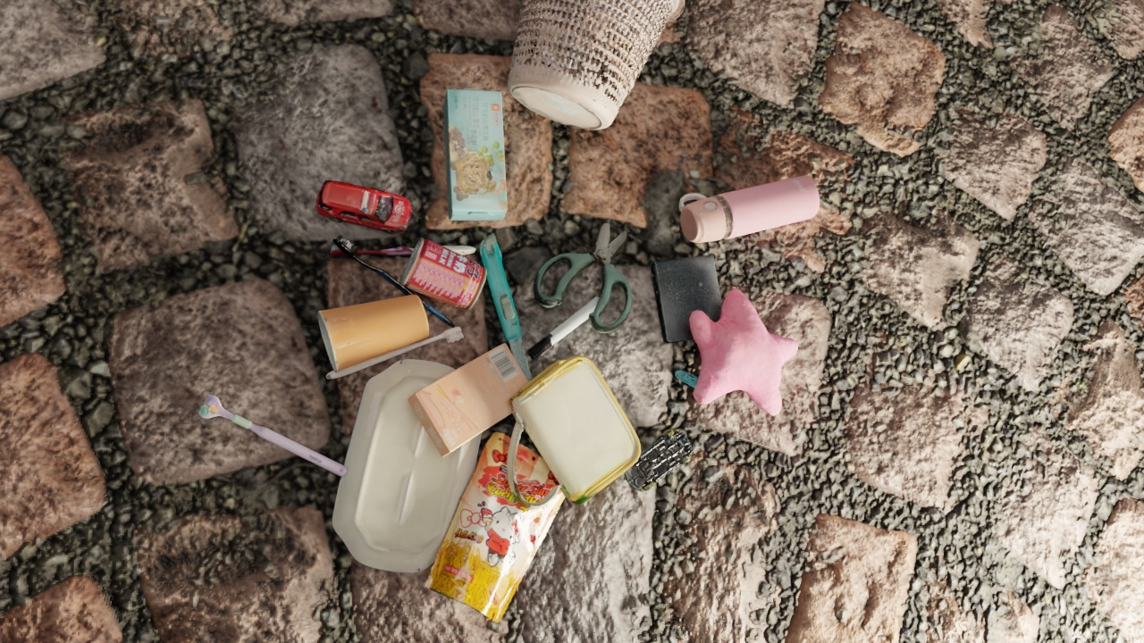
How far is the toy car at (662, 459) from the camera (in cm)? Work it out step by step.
Edges: (628, 482), (688, 436)
True size: about 10.2 cm
Size in pixels = sqrt((688 - 628)^2 + (482 - 436)^2) = 76 px
Focal length: about 820 px
Distance = focal length * true size / size in pixels = 820 * 10.2 / 76 = 110.1 cm
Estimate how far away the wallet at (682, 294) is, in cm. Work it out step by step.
Edges: (677, 258), (690, 339)
True size: about 11.6 cm
Size in pixels = sqrt((690 - 677)^2 + (339 - 258)^2) = 82 px
Distance = focal length * true size / size in pixels = 820 * 11.6 / 82 = 116.0 cm
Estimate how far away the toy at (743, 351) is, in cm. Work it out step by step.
Edges: (733, 288), (775, 415)
True size: about 18.6 cm
Size in pixels = sqrt((775 - 733)^2 + (415 - 288)^2) = 134 px
Distance = focal length * true size / size in pixels = 820 * 18.6 / 134 = 113.8 cm
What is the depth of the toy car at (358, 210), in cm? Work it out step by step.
Edges: (317, 195), (411, 217)
True size: about 12.4 cm
Size in pixels = sqrt((411 - 317)^2 + (217 - 195)^2) = 97 px
Distance = focal length * true size / size in pixels = 820 * 12.4 / 97 = 104.8 cm
